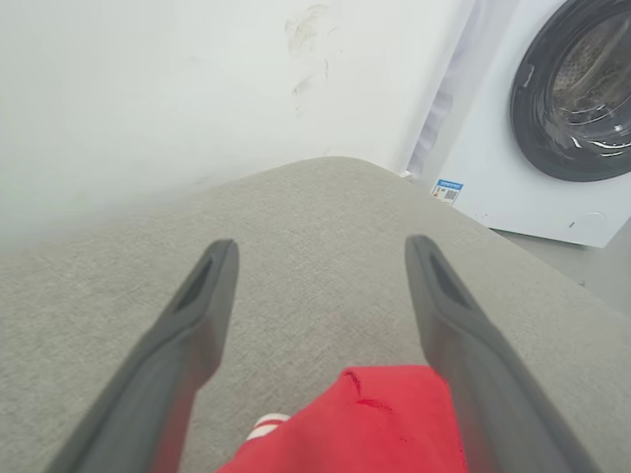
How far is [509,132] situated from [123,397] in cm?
111.1

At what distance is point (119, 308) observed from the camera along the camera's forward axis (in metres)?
0.275

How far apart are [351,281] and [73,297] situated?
0.195 meters

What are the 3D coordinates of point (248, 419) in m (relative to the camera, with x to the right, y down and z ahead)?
(-0.036, 0.098, 0.232)

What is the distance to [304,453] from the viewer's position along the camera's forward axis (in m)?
0.177

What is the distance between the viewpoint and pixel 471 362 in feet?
0.238

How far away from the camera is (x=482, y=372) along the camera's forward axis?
0.070 meters

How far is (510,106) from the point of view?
3.159 feet

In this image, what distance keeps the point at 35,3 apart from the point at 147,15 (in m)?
0.106

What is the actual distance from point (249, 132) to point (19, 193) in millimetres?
306

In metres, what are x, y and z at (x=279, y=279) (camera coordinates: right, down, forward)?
(-0.027, 0.033, 0.329)

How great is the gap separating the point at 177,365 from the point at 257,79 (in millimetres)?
586

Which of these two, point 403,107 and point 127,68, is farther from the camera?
point 403,107

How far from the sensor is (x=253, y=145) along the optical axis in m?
0.670

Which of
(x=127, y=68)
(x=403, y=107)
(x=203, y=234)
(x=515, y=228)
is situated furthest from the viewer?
(x=515, y=228)

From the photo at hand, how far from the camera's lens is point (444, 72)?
1.001 m

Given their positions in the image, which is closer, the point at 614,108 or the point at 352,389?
the point at 352,389

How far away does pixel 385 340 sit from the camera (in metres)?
0.302

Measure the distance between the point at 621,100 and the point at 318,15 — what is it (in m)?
0.838

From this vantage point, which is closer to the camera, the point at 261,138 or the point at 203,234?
the point at 203,234

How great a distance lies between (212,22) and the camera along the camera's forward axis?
1.646ft

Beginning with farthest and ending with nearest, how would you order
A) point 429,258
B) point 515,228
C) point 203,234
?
1. point 515,228
2. point 203,234
3. point 429,258

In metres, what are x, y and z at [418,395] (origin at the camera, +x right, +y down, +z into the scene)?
(0.049, 0.076, 0.203)
